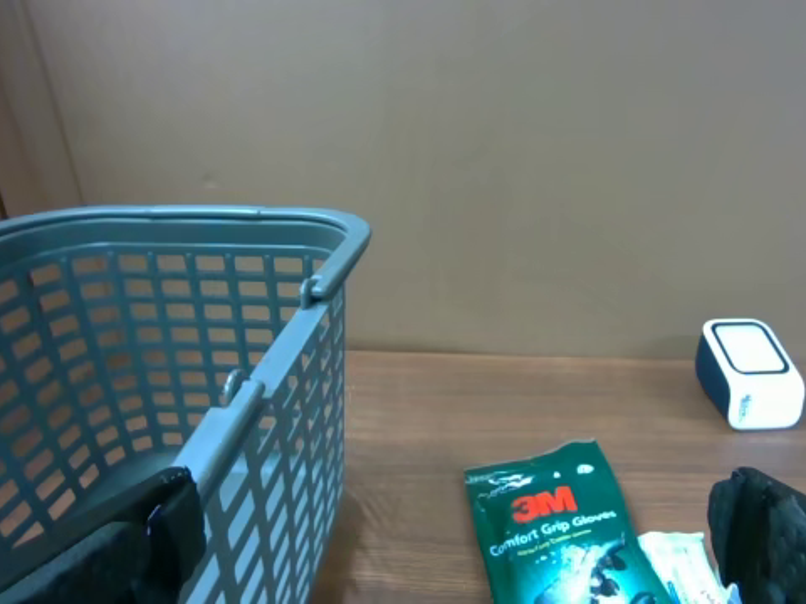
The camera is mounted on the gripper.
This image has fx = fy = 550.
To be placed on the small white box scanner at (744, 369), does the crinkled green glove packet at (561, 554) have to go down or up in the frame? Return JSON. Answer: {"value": "up"}
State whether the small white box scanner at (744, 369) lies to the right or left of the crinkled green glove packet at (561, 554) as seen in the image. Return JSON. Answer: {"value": "right"}
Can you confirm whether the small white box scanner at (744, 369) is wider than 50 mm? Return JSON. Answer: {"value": true}
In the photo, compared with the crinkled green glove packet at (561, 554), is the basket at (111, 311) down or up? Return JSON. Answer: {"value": "up"}
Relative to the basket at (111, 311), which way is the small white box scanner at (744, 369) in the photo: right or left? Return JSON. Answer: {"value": "right"}
